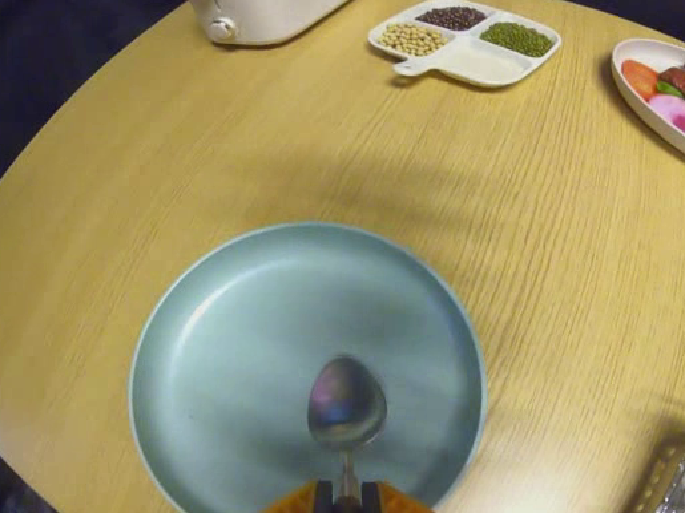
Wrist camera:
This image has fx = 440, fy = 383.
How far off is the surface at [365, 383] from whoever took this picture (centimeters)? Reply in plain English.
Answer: In this image, the depth of the surface at [365, 383] is roughly 22.4cm.
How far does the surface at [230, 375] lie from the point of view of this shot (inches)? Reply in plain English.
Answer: The camera sees the surface at [230, 375] at a depth of 9.6in.
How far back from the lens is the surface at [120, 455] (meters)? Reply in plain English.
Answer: The camera sees the surface at [120, 455] at a depth of 0.237m.
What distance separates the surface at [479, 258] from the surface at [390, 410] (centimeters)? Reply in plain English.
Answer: The vector from the surface at [479, 258] to the surface at [390, 410] has a length of 11.9cm.
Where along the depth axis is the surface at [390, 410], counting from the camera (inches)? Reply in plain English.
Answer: The depth of the surface at [390, 410] is 8.6in.
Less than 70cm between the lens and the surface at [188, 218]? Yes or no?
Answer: Yes
